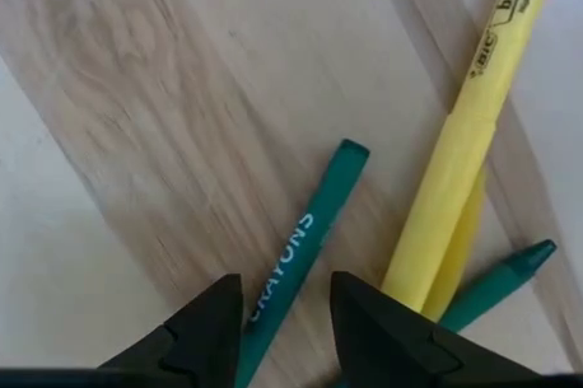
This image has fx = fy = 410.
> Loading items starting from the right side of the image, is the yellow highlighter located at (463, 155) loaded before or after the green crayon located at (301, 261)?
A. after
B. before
B.
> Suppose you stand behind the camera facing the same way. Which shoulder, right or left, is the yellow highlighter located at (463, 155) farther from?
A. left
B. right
A.
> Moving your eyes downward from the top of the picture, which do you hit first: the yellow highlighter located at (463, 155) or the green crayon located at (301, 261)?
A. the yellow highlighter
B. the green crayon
A.
